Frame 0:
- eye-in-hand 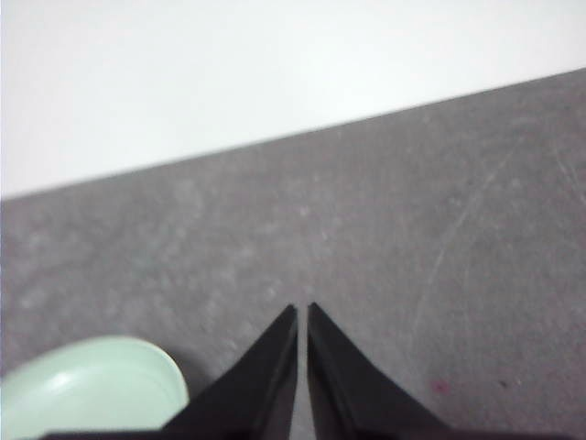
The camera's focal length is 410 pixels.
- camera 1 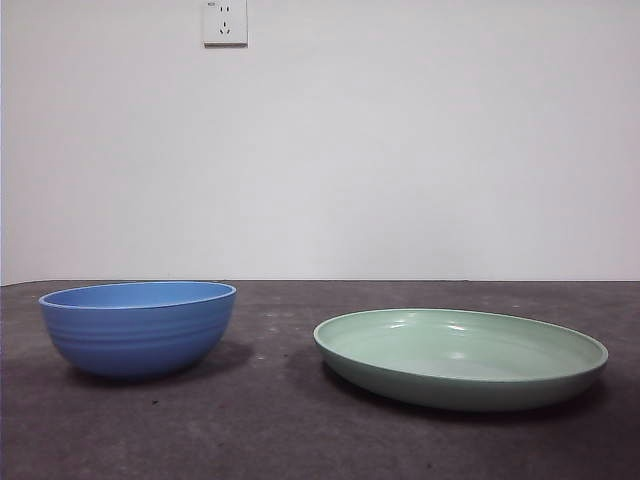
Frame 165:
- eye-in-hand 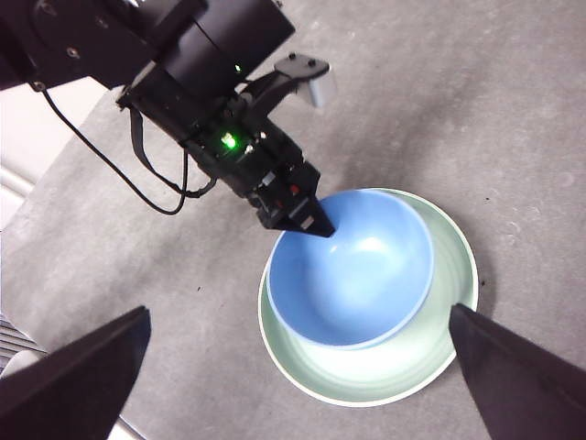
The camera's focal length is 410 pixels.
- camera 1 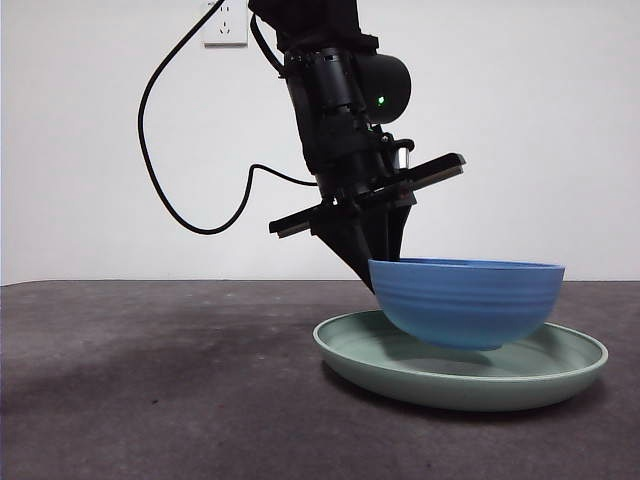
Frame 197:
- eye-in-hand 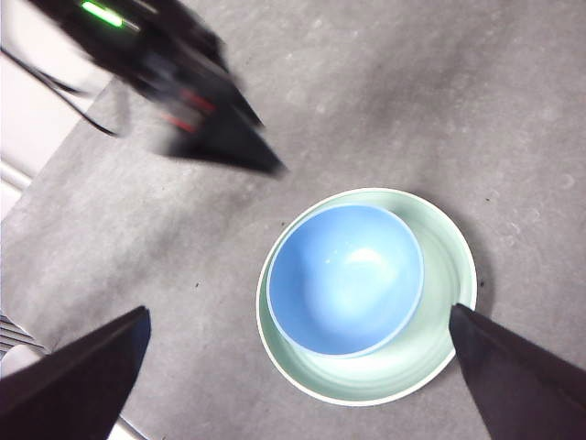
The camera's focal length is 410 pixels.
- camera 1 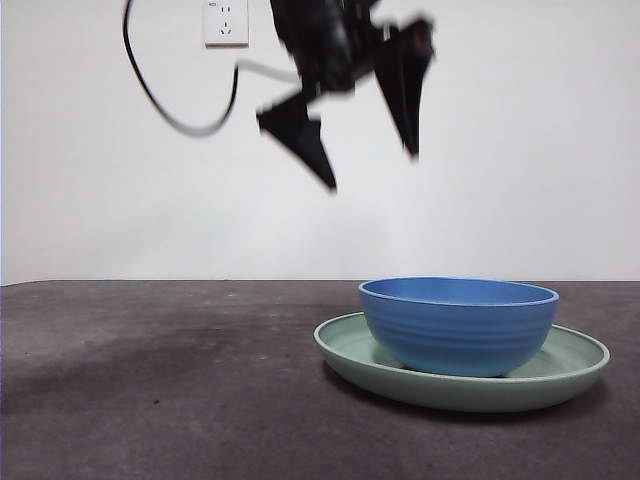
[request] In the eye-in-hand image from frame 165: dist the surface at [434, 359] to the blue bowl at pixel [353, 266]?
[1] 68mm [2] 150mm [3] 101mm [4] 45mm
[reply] 3
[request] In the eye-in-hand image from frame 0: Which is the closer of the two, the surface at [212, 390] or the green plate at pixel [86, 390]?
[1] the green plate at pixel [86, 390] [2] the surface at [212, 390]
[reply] 2
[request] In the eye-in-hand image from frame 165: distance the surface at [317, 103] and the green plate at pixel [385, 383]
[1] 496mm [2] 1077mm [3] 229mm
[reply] 3
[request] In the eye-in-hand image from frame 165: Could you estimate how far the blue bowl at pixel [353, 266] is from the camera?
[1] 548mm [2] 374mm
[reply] 2
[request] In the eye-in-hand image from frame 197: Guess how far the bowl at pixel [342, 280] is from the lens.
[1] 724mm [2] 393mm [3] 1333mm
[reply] 2
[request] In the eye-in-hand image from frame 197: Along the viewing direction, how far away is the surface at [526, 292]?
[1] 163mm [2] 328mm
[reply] 2
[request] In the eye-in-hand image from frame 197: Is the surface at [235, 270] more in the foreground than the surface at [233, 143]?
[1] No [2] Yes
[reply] 1
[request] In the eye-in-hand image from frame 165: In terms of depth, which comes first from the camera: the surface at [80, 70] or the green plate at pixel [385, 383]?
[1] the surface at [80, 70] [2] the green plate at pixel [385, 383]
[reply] 1
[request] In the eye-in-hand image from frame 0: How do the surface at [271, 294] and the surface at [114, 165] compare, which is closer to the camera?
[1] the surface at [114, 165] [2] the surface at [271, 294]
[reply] 2
